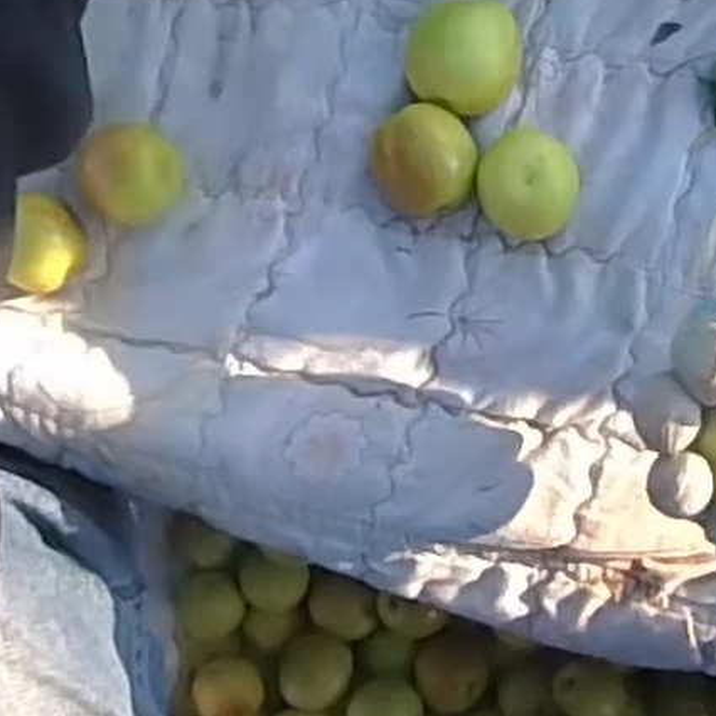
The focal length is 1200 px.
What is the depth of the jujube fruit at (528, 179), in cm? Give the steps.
Edges: (524, 127), (524, 244)
Physical size ≈ 3.8 cm
Size in the image = 244 − 127 = 117 px
Depth = focal length × physical size / size in the image = 1200 × 3.8 / 117 = 39.0 cm
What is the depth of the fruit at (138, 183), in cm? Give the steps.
Edges: (78, 176), (186, 176)
Physical size ≈ 3.7 cm
Size in the image = 186 − 78 = 108 px
Depth = focal length × physical size / size in the image = 1200 × 3.7 / 108 = 41.1 cm
